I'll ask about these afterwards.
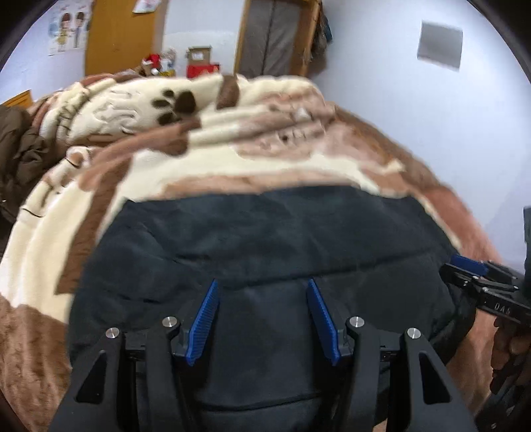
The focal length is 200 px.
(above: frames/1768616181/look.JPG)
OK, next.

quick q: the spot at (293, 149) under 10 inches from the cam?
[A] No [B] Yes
[A] No
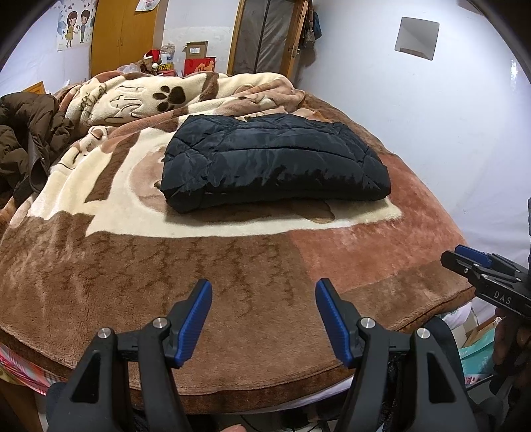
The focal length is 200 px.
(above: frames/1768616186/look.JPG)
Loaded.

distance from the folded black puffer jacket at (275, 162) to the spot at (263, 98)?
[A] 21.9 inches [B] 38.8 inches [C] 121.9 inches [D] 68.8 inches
[A] 21.9 inches
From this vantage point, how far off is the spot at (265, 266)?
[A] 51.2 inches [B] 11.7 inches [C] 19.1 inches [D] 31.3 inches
[B] 11.7 inches
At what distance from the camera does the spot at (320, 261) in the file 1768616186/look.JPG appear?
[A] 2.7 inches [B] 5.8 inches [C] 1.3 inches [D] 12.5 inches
[D] 12.5 inches
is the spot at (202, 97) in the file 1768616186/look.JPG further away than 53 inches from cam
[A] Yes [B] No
[B] No
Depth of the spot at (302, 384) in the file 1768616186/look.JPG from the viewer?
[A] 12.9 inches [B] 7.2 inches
[B] 7.2 inches
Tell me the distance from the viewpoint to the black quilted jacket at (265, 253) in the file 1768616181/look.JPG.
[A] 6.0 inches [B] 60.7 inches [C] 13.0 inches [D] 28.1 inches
[A] 6.0 inches
